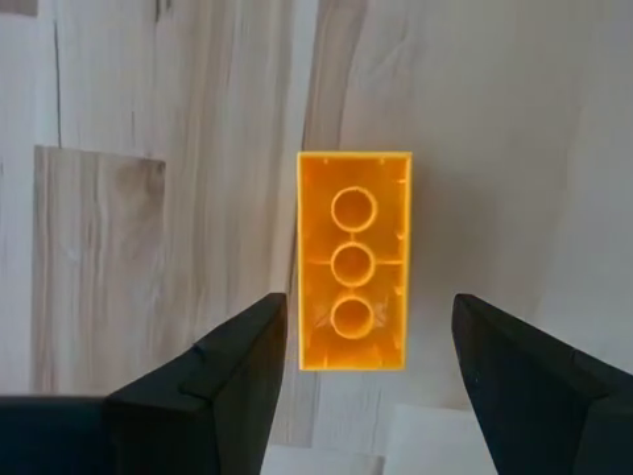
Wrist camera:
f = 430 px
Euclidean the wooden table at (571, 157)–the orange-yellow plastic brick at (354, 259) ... 0.081 m
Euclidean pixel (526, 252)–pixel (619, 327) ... 0.044 m
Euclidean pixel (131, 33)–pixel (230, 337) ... 0.108 m
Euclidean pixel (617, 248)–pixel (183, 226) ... 0.147 m
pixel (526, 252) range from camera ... 0.141 m
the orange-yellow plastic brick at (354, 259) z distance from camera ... 0.122 m
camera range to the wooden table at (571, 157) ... 0.136 m
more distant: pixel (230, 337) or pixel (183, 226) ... Pixel (183, 226)
